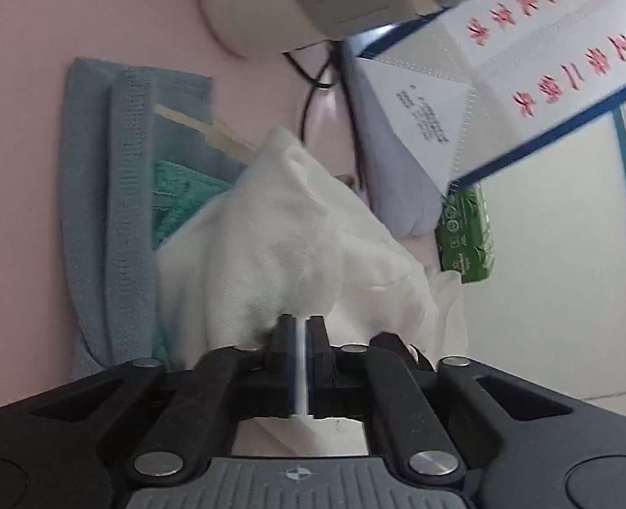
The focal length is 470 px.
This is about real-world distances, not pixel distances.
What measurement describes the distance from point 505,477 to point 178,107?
0.573 feet

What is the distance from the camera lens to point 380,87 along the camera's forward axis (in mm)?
379

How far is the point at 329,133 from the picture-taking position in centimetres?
35.6

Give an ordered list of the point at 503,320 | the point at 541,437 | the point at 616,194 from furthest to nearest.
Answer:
1. the point at 503,320
2. the point at 616,194
3. the point at 541,437

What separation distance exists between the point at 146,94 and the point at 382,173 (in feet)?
0.923

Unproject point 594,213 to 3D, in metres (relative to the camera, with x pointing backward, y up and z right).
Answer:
(-1.483, 0.129, 1.033)

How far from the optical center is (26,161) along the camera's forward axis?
0.430ft

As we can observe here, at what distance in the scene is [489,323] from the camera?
172.3 cm

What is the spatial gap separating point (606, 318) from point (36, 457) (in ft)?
6.104

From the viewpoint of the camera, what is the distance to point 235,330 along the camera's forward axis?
0.417 ft

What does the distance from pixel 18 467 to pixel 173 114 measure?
15.0cm

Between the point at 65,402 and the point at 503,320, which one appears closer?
the point at 65,402

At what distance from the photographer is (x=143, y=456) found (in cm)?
6.3

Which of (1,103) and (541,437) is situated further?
(1,103)

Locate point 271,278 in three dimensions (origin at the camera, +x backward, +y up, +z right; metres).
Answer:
(-0.131, -0.007, -0.012)

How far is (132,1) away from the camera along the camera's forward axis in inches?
7.06

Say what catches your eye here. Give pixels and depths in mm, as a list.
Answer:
- white garment (284, 249): 132 mm

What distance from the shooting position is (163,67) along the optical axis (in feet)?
0.644
